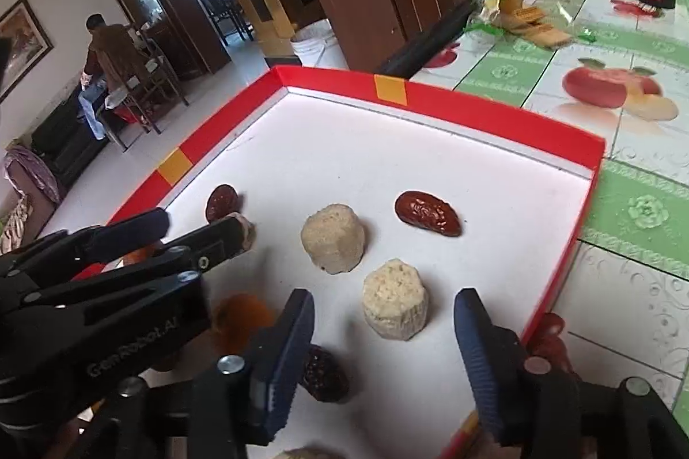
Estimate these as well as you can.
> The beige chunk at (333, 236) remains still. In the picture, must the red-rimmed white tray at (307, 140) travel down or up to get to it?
Down
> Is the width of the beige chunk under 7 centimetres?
Yes
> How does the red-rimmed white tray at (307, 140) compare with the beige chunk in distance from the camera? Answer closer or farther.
Farther
